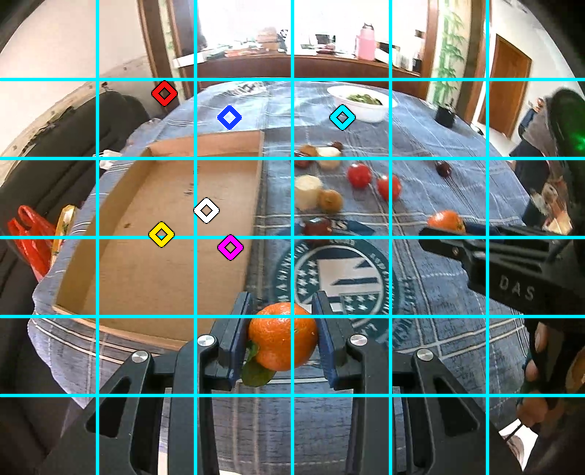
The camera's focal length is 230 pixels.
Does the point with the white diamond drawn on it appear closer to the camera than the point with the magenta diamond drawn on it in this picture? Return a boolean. false
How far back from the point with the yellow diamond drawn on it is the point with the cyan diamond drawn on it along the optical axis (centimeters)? 16.4
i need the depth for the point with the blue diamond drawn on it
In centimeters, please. 44.2
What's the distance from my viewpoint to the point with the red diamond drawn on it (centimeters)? 110.7
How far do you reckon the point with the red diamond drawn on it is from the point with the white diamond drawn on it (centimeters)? 142.9
